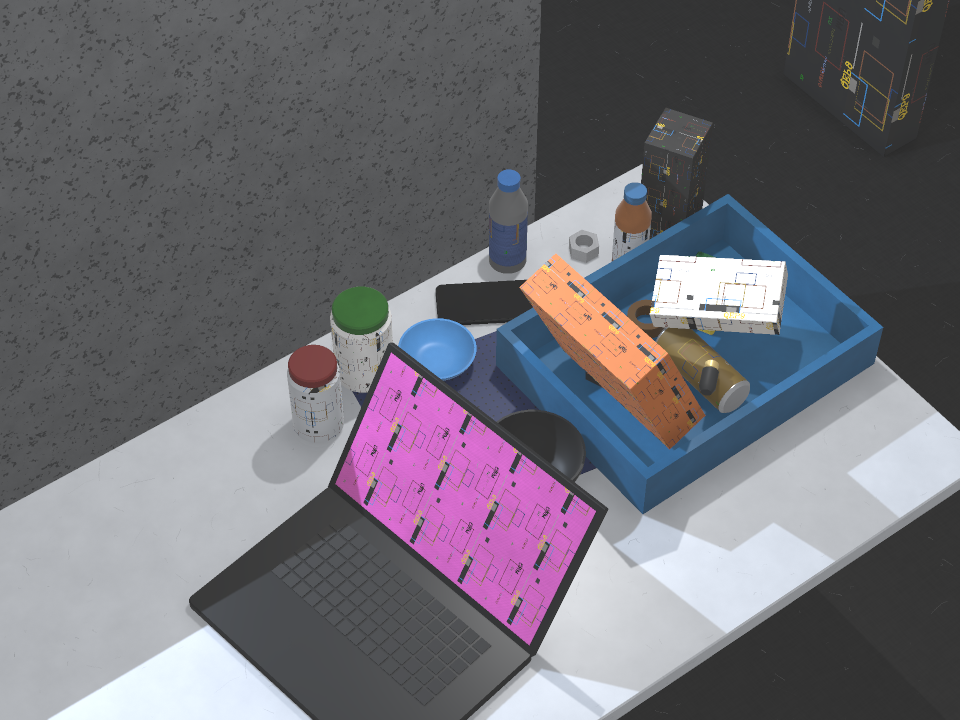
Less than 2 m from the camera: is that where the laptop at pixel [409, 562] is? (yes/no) no
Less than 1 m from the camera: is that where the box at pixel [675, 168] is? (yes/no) no
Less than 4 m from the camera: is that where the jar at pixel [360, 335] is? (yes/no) yes
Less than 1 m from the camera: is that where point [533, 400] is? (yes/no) no
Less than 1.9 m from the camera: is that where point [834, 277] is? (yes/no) no
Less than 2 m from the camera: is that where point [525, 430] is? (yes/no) no
